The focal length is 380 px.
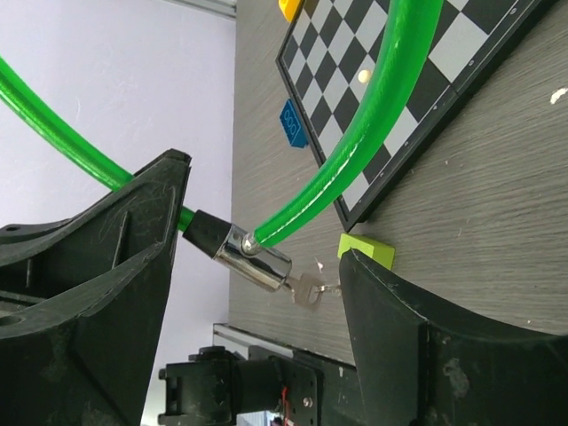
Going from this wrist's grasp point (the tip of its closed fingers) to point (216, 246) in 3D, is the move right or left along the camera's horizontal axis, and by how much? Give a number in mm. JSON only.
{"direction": "left", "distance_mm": 23}

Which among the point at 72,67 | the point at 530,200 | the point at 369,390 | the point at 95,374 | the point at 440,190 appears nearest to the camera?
the point at 95,374

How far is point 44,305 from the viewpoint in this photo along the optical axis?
8.6 centimetres

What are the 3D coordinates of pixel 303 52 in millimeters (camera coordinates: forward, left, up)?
(486, -23, 202)

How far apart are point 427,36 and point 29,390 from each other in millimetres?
115

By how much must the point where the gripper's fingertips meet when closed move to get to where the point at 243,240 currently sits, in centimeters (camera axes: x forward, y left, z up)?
(4.3, 0.9, 0.3)

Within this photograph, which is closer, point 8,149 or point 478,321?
point 478,321

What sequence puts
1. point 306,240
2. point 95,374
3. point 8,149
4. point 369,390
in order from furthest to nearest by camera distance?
point 8,149
point 306,240
point 369,390
point 95,374

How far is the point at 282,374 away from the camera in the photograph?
0.49 metres

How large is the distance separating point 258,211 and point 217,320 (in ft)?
0.96

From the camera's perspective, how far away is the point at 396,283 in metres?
0.11

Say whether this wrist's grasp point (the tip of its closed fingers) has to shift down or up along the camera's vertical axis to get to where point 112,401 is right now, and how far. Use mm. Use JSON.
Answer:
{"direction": "down", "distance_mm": 29}

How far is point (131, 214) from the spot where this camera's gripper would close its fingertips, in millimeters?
71

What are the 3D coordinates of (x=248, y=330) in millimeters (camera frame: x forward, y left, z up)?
(632, 60, -195)

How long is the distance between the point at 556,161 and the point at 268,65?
1.631 ft

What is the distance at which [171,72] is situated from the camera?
824mm

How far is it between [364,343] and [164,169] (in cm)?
11.8

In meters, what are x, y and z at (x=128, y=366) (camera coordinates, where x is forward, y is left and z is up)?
(0.102, 0.043, -0.042)

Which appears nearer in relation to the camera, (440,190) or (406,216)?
(440,190)

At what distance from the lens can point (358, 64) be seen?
380 millimetres

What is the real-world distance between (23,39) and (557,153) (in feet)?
2.80

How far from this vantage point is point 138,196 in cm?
17.9

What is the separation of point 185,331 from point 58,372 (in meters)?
0.73

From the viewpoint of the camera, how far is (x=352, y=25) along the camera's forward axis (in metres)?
0.39

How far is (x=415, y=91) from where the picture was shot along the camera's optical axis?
30.9 centimetres

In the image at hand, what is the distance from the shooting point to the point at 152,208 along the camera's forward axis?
0.18m

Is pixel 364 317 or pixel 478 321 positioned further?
pixel 364 317
